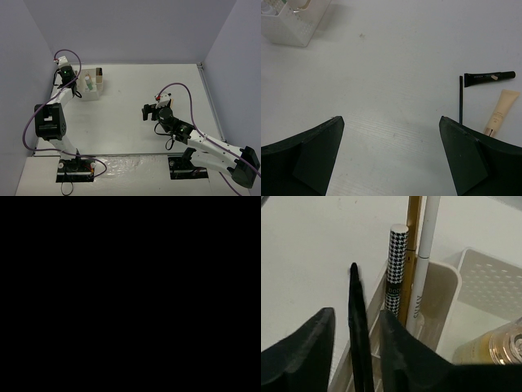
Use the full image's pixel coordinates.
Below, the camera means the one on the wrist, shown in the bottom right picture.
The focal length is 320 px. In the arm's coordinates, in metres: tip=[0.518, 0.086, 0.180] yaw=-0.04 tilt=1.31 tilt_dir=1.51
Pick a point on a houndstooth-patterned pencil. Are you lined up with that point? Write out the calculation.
Houndstooth-patterned pencil: at (398, 267)
Spot straight below the gripper: (348, 369)
Error right in the image ~ 0.024 m
Error up in the image ~ 0.034 m
Image right, in the arm's axes = (cos(yaw), sin(yaw)) = (cos(-0.04), sin(-0.04)) = (0.999, -0.040)
Image up, in the arm's axes = (-sin(yaw), cos(yaw)) = (0.040, 0.999)
Move = error right * image right + error up * image up = 0.024 * (0.999, -0.040) + 0.034 * (0.040, 0.999) = (0.025, 0.033) m
New position = tip + move = (0.518, 0.086) + (0.025, 0.033) = (0.543, 0.119) m
Length of the move = sqrt(0.025**2 + 0.033**2) = 0.041 m
Lined up (within 0.02 m)? 0.041 >= 0.02, so no
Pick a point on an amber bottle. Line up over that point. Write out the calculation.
Amber bottle: at (514, 344)
Spot straight below the gripper: (348, 369)
Error right in the image ~ 0.102 m
Error up in the image ~ -0.001 m
Image right, in the arm's axes = (cos(yaw), sin(yaw)) = (cos(-0.04), sin(-0.04)) = (0.999, -0.040)
Image up, in the arm's axes = (-sin(yaw), cos(yaw)) = (0.040, 0.999)
Move = error right * image right + error up * image up = 0.102 * (0.999, -0.040) + (-0.001) * (0.040, 0.999) = (0.102, -0.005) m
New position = tip + move = (0.518, 0.086) + (0.102, -0.005) = (0.620, 0.081) m
Length of the move = sqrt(0.102**2 + (-0.005)**2) = 0.102 m
Lined up before moving (within 0.02 m)? 0.102 >= 0.02, so no
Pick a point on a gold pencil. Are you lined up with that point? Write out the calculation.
Gold pencil: at (414, 217)
Spot straight below the gripper: (348, 369)
Error right in the image ~ 0.029 m
Error up in the image ~ 0.051 m
Image right, in the arm's axes = (cos(yaw), sin(yaw)) = (cos(-0.04), sin(-0.04)) = (0.999, -0.040)
Image up, in the arm's axes = (-sin(yaw), cos(yaw)) = (0.040, 0.999)
Move = error right * image right + error up * image up = 0.029 * (0.999, -0.040) + 0.051 * (0.040, 0.999) = (0.031, 0.050) m
New position = tip + move = (0.518, 0.086) + (0.031, 0.050) = (0.549, 0.136) m
Length of the move = sqrt(0.031**2 + 0.050**2) = 0.059 m
Lined up (within 0.02 m)? 0.059 >= 0.02, so no
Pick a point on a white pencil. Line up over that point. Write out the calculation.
White pencil: at (430, 235)
Spot straight below the gripper: (348, 369)
Error right in the image ~ 0.039 m
Error up in the image ~ 0.046 m
Image right, in the arm's axes = (cos(yaw), sin(yaw)) = (cos(-0.04), sin(-0.04)) = (0.999, -0.040)
Image up, in the arm's axes = (-sin(yaw), cos(yaw)) = (0.040, 0.999)
Move = error right * image right + error up * image up = 0.039 * (0.999, -0.040) + 0.046 * (0.040, 0.999) = (0.041, 0.044) m
New position = tip + move = (0.518, 0.086) + (0.041, 0.044) = (0.559, 0.130) m
Length of the move = sqrt(0.041**2 + 0.044**2) = 0.060 m
Lined up before moving (within 0.02 m)? 0.060 >= 0.02, so no
